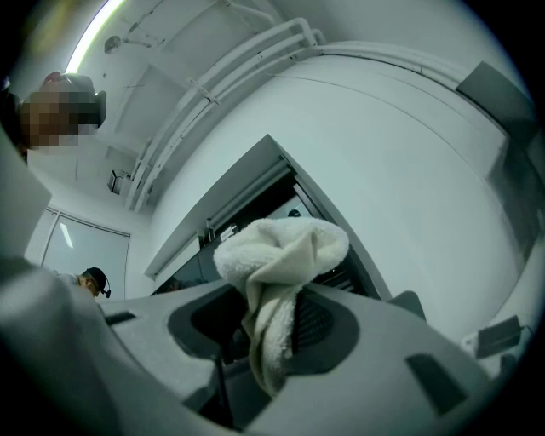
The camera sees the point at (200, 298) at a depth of 7 centimeters.
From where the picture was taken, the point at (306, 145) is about 45 centimeters away.
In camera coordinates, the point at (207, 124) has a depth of 128 centimeters.
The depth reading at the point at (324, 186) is 37 centimeters.
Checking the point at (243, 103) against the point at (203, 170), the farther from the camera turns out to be the point at (243, 103).
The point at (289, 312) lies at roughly 8 centimeters from the camera.
